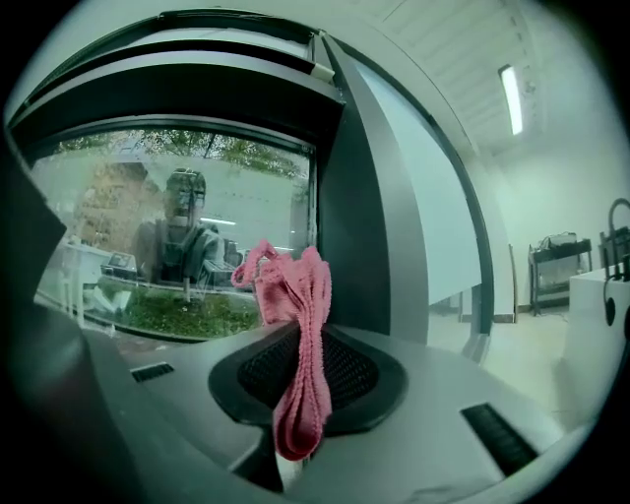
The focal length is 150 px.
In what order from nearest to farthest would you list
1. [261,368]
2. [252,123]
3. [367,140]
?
1. [261,368]
2. [367,140]
3. [252,123]

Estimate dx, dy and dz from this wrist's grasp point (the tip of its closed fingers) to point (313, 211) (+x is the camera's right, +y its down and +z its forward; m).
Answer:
(0.007, -0.102, 0.080)

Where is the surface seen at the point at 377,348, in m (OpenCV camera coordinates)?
(0.033, 0.051, 0.064)

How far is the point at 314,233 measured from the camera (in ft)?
0.588

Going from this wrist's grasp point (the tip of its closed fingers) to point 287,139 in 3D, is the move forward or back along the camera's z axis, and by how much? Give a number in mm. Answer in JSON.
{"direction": "forward", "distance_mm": 83}

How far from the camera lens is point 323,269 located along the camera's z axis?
0.113m

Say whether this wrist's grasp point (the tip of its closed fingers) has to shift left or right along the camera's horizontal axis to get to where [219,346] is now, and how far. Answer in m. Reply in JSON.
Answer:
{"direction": "left", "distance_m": 0.042}

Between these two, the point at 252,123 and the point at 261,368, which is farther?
the point at 252,123

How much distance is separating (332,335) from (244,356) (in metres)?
0.054

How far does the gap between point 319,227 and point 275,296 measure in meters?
0.098

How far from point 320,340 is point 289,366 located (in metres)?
0.029

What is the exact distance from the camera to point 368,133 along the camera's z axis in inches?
4.30

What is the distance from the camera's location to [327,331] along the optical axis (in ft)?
0.310

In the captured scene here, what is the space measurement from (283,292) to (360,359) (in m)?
0.069

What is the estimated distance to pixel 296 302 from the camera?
4.20 inches

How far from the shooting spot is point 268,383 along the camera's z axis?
0.216 ft

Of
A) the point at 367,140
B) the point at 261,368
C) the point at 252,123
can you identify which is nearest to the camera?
the point at 261,368

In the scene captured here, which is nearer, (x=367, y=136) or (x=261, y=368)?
(x=261, y=368)

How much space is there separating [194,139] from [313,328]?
29.5 cm

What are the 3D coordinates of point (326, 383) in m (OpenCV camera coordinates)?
(0.010, 0.101, 0.089)

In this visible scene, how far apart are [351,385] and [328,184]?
0.601 feet

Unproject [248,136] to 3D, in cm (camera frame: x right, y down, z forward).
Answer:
(-9.5, -16.6, 17.7)

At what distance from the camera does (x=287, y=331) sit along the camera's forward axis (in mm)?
92

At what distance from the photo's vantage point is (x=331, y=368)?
0.279ft

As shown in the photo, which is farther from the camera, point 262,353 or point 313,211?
point 313,211

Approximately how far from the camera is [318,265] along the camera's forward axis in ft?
0.374

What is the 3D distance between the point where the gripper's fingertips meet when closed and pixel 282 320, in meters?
0.017
